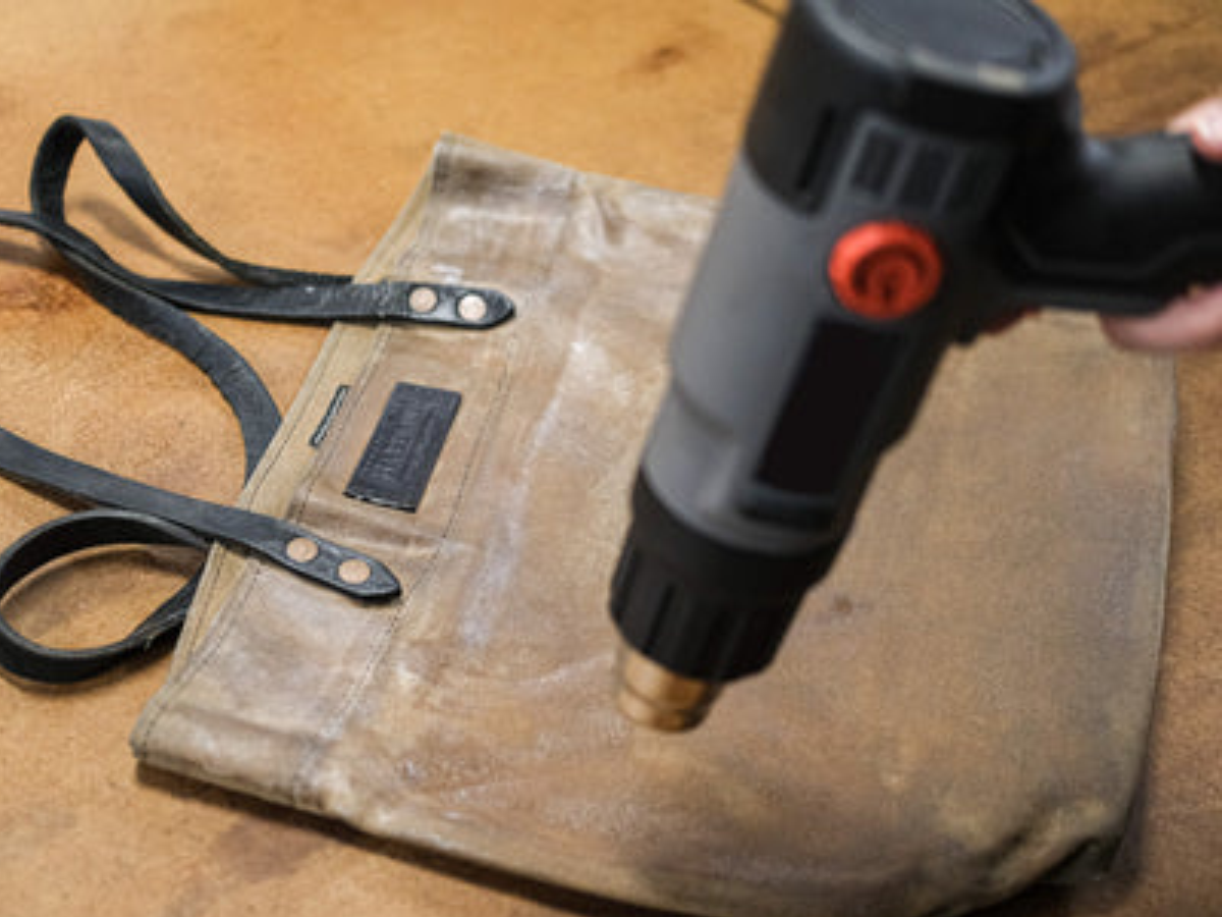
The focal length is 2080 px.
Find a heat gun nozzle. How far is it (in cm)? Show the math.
Position in the image: (661, 695)
Edge pixels: (618, 673), (707, 713)
Size in the image = sqrt((707 - 618)^2 + (713 - 673)^2) = 98 px
True size: about 3.2 cm
Distance from the camera = focal length * true size / size in the image = 2080 * 3.2 / 98 = 67.9 cm
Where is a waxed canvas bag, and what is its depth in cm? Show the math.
Position in the image: (517, 634)
Edge pixels: (224, 551), (1150, 670)
Size in the image = sqrt((1150 - 224)^2 + (670 - 551)^2) = 934 px
True size: about 36.6 cm
Distance from the camera = focal length * true size / size in the image = 2080 * 36.6 / 934 = 81.5 cm
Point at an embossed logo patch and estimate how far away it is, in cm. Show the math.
Position in the image: (404, 447)
Edge pixels: (374, 502), (438, 389)
Size in the image = sqrt((438 - 374)^2 + (502 - 389)^2) = 130 px
True size: about 5.5 cm
Distance from the camera = focal length * true size / size in the image = 2080 * 5.5 / 130 = 88.0 cm
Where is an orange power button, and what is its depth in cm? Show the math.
Position in the image: (884, 270)
Edge pixels: (829, 273), (939, 267)
Size in the image = sqrt((939 - 829)^2 + (273 - 267)^2) = 110 px
True size: about 3.1 cm
Distance from the camera = focal length * true size / size in the image = 2080 * 3.1 / 110 = 58.6 cm
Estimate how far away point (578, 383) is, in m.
0.91
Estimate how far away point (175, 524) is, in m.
0.85
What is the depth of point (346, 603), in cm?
82.6
